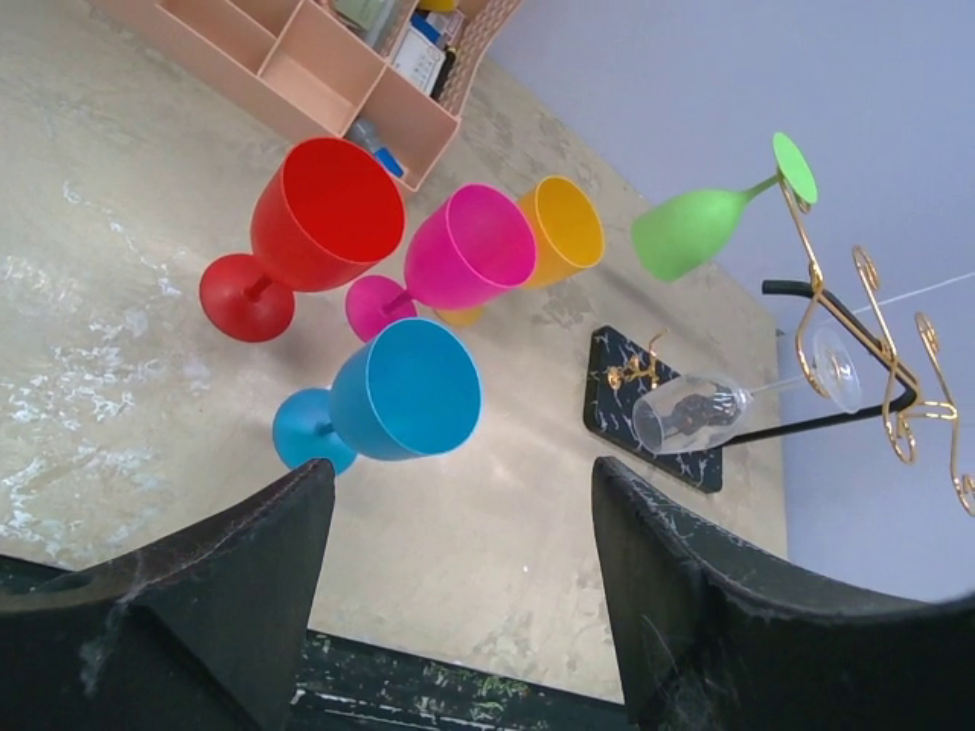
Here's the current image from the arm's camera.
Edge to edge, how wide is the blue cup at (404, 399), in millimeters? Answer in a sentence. To fit around the blue cup at (404, 399), the fingers should spread 70 mm.
